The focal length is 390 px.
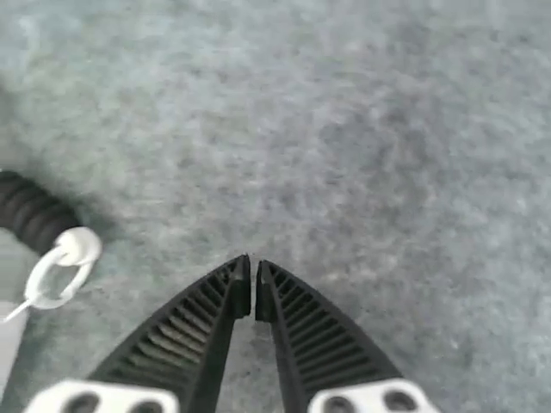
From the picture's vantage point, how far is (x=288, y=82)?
0.147 m

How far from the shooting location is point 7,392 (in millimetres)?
128

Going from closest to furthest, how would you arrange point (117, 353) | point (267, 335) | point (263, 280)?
point (117, 353), point (263, 280), point (267, 335)

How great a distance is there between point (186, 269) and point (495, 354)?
0.370 ft

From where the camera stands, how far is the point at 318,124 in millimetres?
146

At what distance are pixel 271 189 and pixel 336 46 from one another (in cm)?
6.1

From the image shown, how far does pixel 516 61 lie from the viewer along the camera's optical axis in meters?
0.154

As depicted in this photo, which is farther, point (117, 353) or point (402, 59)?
point (402, 59)

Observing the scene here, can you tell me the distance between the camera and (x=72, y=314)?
0.132 m

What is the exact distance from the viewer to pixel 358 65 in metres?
0.149

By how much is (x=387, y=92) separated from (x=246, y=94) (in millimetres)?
54

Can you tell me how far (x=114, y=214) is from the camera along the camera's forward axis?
0.137m

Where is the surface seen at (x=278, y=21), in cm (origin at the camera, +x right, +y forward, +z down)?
(-0.2, 15.1, -7.2)

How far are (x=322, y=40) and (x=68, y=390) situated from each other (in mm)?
137

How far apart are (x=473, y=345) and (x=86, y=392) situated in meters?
0.123

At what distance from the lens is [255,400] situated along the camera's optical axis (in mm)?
130

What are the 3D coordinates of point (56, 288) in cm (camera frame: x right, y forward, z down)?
(-7.7, 13.2, 2.8)

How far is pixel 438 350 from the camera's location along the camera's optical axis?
0.448ft

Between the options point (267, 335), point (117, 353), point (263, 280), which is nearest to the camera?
point (117, 353)

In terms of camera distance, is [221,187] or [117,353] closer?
[117,353]

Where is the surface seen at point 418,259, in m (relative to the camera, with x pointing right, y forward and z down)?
(0.049, 0.141, 0.019)

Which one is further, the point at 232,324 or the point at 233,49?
the point at 233,49

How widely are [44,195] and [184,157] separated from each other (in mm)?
47
